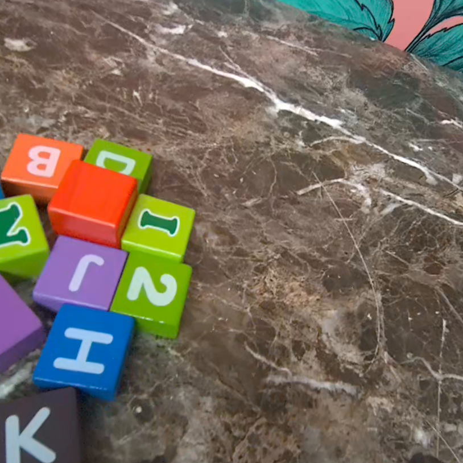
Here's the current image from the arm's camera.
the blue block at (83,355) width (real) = 3.0 centimeters.
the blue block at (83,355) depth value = 15.0 centimeters.
